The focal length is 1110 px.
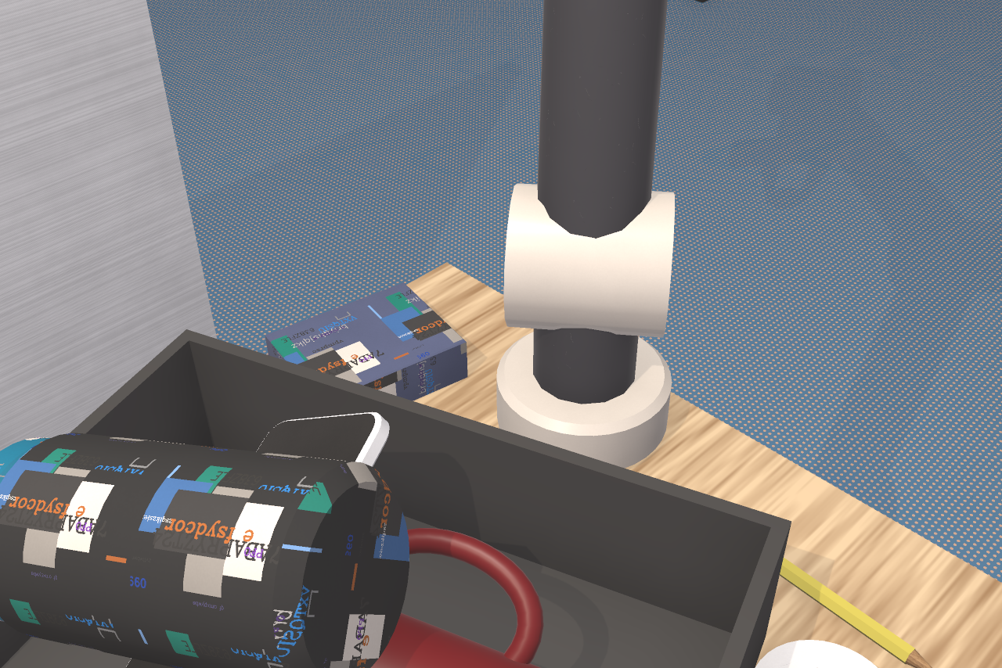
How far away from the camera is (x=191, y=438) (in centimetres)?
56.5

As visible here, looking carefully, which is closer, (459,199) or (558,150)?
(558,150)

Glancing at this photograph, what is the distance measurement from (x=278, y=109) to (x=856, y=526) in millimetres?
1947

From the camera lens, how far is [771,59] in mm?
2478

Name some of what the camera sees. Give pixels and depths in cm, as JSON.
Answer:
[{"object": "box", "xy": [378, 344], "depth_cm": 61.5}]

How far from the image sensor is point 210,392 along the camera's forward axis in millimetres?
558

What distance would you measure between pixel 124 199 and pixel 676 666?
66.9 centimetres

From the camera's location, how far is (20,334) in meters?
0.935

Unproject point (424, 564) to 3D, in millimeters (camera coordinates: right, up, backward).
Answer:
(-36, -108, -523)

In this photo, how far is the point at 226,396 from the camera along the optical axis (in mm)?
555

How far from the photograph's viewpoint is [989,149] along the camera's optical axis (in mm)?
2147

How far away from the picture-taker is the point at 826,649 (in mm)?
465

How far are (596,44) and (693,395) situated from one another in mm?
1165

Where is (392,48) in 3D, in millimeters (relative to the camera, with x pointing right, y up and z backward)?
(-247, 649, -2534)

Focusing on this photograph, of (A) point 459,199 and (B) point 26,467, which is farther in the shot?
(A) point 459,199

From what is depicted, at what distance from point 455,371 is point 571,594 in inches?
6.39

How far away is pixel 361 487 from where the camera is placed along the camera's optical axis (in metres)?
0.367

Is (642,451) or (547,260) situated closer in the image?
(547,260)
